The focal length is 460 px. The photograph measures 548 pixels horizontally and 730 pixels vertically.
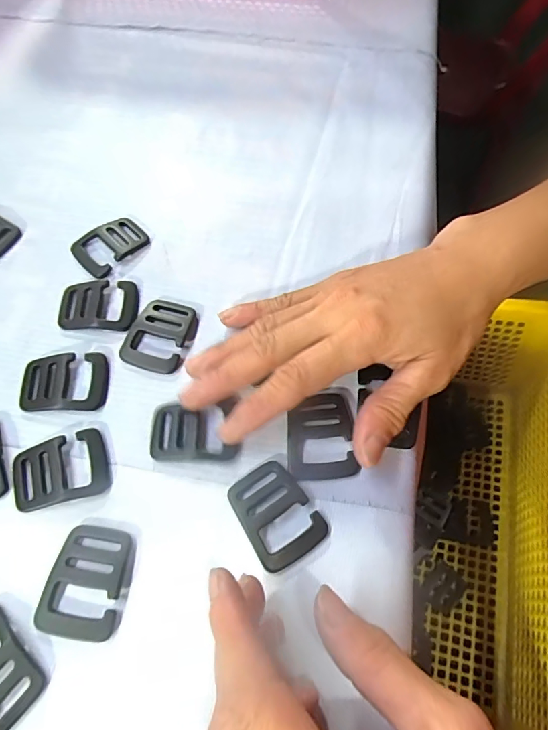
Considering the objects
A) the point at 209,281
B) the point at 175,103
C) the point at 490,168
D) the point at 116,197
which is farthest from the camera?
the point at 490,168

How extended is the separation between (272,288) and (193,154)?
0.131 meters

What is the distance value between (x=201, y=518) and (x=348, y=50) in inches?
15.09

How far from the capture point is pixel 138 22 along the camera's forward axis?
1.294 ft

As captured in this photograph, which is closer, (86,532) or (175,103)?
(86,532)

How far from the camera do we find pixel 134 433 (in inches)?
9.04

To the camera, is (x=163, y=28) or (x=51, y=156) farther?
(x=163, y=28)

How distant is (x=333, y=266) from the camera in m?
0.279

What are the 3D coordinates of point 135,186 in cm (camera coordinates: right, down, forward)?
(-9.4, -12.1, 30.8)

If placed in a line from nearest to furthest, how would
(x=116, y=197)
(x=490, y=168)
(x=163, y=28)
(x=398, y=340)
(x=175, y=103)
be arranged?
(x=398, y=340)
(x=116, y=197)
(x=175, y=103)
(x=163, y=28)
(x=490, y=168)

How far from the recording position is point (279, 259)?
280mm

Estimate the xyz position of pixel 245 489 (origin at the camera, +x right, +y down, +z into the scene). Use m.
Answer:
(-0.013, 0.058, 0.214)

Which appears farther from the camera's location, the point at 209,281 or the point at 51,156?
the point at 51,156

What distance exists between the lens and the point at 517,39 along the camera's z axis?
110.0 cm

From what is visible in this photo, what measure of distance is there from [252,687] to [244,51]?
42.7 centimetres

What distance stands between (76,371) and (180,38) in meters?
0.312

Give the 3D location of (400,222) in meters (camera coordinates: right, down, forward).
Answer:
(0.081, -0.092, 0.293)

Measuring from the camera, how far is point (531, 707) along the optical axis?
10.91 inches

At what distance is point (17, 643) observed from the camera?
0.187 meters

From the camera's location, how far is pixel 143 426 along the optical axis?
23.1 centimetres

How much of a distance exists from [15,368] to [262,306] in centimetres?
13.5

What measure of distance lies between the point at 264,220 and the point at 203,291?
65 mm

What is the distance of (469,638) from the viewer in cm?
33.3
